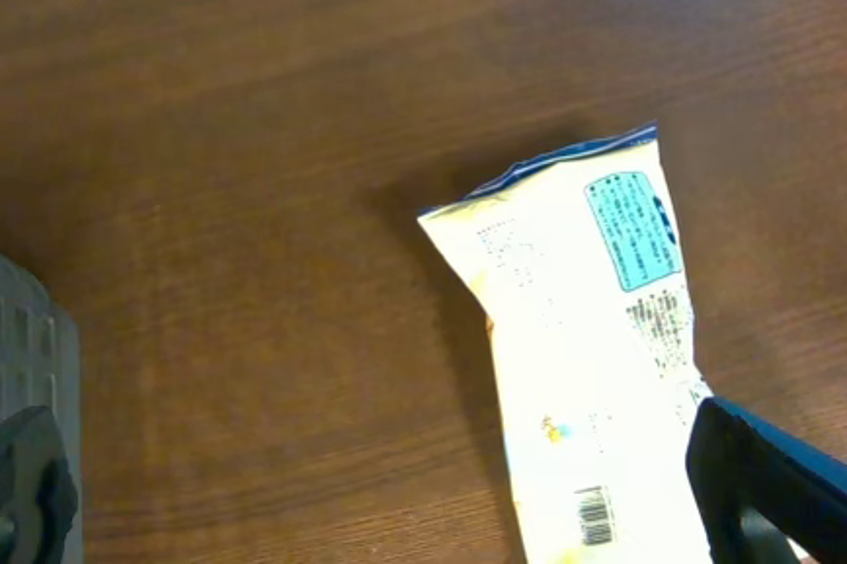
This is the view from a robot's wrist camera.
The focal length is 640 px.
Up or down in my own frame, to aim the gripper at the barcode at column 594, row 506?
The gripper should go down.
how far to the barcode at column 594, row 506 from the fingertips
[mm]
258 mm from the fingertips.
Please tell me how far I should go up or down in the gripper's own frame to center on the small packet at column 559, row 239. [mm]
Shift 82 mm down.
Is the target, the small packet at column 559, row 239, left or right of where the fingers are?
right
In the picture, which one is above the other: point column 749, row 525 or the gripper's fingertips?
In the picture, the gripper's fingertips are above point column 749, row 525.
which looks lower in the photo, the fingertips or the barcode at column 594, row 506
In the photo, the barcode at column 594, row 506 appears lower than the fingertips.
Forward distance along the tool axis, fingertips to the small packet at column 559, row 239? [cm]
Around 21.5 cm forward.
